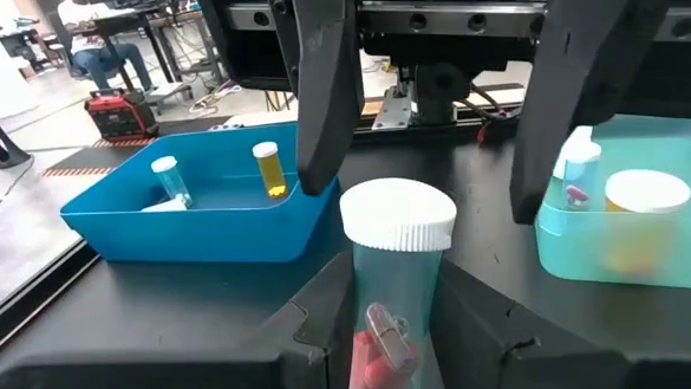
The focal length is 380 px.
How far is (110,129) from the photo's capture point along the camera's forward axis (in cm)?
344.8

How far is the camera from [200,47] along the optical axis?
4.452 m

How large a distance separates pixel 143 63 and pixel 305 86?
14.714 ft

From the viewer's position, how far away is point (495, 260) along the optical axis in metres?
0.310

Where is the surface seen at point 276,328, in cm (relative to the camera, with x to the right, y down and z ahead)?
(-1.1, 2.2, 6.4)

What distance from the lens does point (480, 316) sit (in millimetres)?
67

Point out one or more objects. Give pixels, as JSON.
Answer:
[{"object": "clear bottle", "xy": [391, 300]}]

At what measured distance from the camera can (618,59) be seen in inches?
4.21

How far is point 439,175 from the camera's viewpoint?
0.437 meters

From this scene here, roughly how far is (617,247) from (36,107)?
19.948 feet

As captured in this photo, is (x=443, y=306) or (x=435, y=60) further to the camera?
(x=435, y=60)

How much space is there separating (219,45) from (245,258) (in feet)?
0.786

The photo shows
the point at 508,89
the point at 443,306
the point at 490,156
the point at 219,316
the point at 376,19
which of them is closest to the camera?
the point at 443,306

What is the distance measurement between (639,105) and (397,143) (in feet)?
1.271

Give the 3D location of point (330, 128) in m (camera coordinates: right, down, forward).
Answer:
(-0.004, -0.019, 0.109)

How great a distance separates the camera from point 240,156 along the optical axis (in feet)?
1.675

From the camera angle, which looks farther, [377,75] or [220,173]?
[377,75]

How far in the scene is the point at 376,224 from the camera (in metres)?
0.083
